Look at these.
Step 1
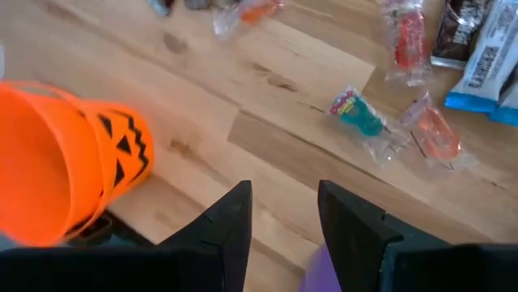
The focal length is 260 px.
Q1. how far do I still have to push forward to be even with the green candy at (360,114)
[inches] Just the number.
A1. 5.4

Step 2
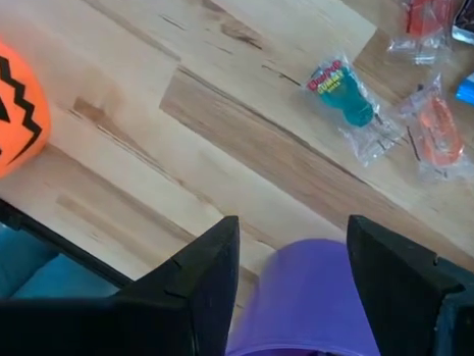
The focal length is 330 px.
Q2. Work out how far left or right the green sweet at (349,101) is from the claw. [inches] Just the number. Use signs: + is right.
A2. +1.7

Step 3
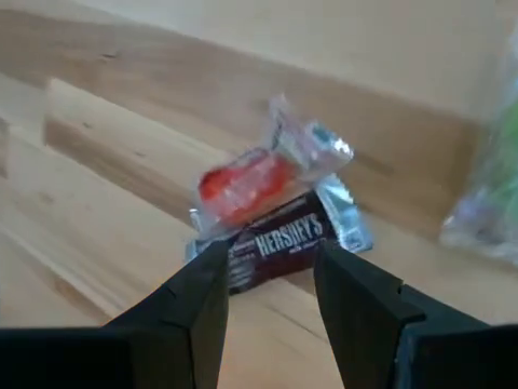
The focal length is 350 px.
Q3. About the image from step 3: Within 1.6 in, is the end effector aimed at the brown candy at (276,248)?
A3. yes

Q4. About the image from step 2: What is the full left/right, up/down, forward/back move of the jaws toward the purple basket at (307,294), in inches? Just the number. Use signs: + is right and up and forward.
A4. (+0.6, -3.7, +3.0)

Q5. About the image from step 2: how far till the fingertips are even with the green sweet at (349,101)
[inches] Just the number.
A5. 5.0

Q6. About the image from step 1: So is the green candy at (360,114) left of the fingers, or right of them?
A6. right

